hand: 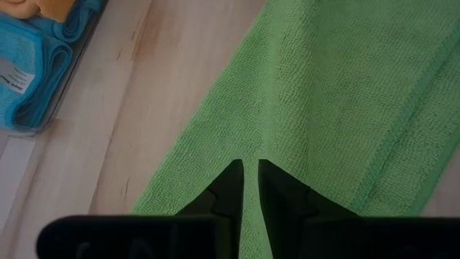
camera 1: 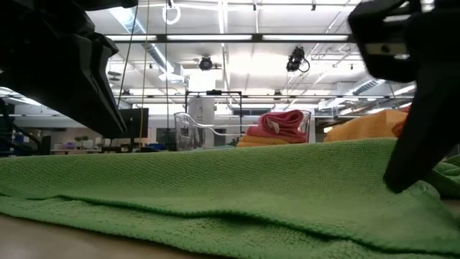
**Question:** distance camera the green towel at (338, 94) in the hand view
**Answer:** 150 mm

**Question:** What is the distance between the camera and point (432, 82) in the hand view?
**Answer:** 141 mm

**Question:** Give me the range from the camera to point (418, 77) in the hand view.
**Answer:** 144 mm

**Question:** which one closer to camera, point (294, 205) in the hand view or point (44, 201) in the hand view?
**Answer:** point (294, 205) in the hand view

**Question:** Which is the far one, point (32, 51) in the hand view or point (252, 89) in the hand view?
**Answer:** point (32, 51) in the hand view

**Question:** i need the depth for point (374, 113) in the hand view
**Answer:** 146 mm

